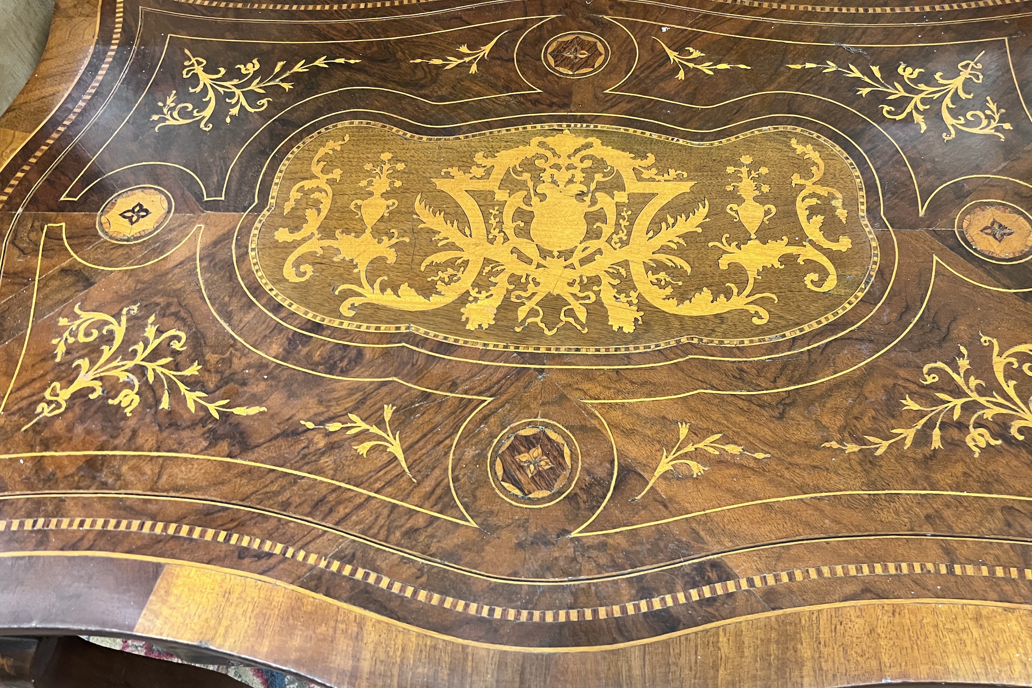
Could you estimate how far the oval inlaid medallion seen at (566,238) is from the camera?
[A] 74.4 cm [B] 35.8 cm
[A] 74.4 cm
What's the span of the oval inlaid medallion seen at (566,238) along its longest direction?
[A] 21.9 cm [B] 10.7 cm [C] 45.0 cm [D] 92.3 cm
[C] 45.0 cm
